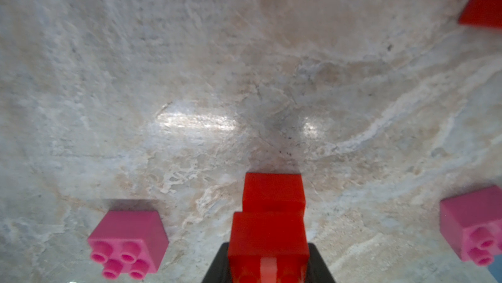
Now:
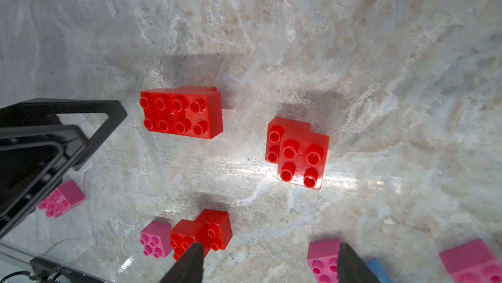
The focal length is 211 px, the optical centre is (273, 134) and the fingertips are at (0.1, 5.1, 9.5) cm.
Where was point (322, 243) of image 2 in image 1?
[470, 198]
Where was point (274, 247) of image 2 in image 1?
[373, 215]
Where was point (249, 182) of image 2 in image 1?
[370, 104]
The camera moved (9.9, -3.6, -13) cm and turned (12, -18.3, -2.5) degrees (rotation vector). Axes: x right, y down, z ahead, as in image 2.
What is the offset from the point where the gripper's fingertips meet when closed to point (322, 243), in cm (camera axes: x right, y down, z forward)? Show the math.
Match in image 1: (470, 198)
Lens distortion: small
With the camera's turn undone = (470, 198) rotated by (-12, 18.3, 2.5) degrees = (704, 324)
Parallax in x = 704 − 322 = 382 px
Pixels from centre = 704 − 273 = 431 px
Depth = (focal length × move right − pixels from centre × move ahead) / parallax = (211 × 9.9 − 431 × (-13)) / 382 = (2088.9 − (-5603)) / 382 = 7691.9 / 382 = 20.1 cm
Right of the camera ≈ 4.7 cm
Down from the camera ≈ 9.8 cm
From the fingertips = (right, down, depth) − fingertips = (4.7, 9.8, 20.1) − (0.1, 5.1, 9.5) = (4.6, 4.7, 10.6) cm
Between the fingers? no
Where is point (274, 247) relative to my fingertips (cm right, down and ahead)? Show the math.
Match in image 1: (373, 215)
Lens distortion: small
With the camera's turn undone = (373, 215) rotated by (-12, 18.3, 2.5) degrees = (492, 312)
Parallax in x = 492 − 274 = 218 px
Pixels from centre = 492 − 273 = 219 px
Depth = (focal length × move right − pixels from centre × move ahead) / parallax = (211 × 9.9 − 219 × (-13)) / 218 = (2088.9 − (-2847)) / 218 = 4935.9 / 218 = 22.6 cm
Right of the camera ≈ 0.1 cm
Down from the camera ≈ 11.3 cm
From the fingertips = (right, down, depth) − fingertips = (0.1, 11.3, 22.6) − (0.1, 5.1, 9.5) = (0.0, 6.2, 13.1) cm
Between the fingers? no
